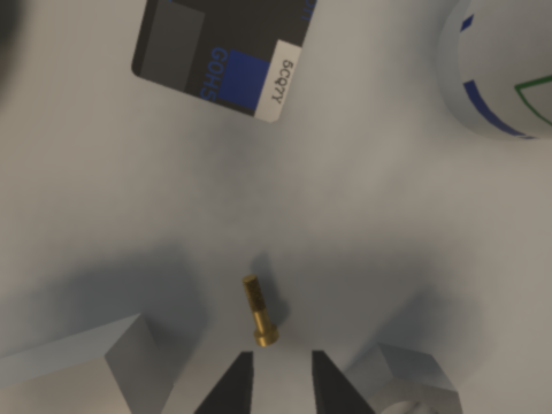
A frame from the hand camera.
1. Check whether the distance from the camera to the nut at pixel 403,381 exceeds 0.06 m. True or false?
True.
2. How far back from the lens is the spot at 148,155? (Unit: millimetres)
120 mm.
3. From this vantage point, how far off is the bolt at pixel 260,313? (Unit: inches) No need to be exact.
5 in.
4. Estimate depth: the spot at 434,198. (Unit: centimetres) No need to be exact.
12 cm.
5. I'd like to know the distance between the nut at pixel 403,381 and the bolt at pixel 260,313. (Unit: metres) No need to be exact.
0.05 m.
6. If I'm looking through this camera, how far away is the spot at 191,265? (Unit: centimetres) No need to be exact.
13 cm.
